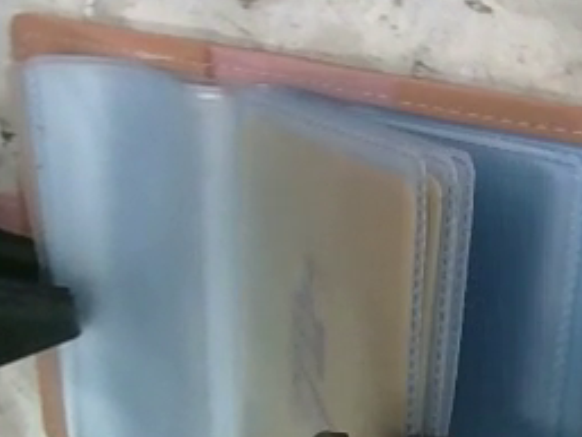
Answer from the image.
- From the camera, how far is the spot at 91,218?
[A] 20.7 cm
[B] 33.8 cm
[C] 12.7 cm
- [A]
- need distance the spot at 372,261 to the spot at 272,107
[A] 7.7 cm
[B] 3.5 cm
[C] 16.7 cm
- [B]
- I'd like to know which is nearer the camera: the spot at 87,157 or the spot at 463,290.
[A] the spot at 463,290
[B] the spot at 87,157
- [A]
